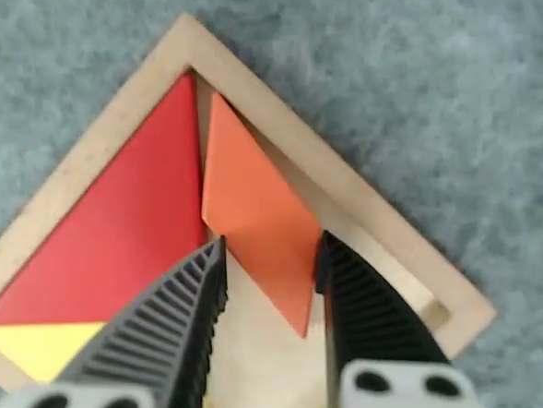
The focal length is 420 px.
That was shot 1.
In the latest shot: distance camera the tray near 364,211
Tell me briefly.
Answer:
It's about 126 millimetres away.
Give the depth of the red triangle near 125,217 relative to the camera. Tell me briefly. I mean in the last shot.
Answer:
I'd say 125 millimetres.
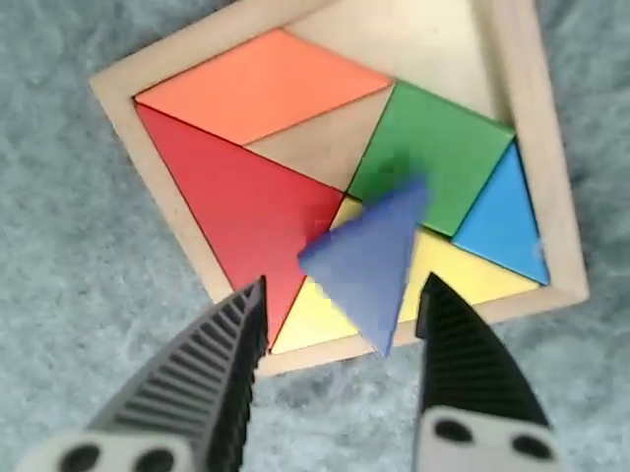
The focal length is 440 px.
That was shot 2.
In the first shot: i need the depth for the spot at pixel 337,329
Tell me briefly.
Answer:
It's roughly 90 millimetres from the lens.
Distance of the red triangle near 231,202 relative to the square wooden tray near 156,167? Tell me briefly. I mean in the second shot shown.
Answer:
About 27 millimetres, straight-line.
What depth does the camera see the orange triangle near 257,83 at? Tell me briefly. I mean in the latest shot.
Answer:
About 130 millimetres from the camera.
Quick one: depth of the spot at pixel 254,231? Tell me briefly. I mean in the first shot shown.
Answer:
The camera is 122 millimetres from the spot at pixel 254,231.
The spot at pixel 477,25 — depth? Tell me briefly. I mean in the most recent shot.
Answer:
Roughly 121 millimetres.
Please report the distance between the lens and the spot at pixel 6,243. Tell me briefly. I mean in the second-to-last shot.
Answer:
Somewhere near 129 millimetres.
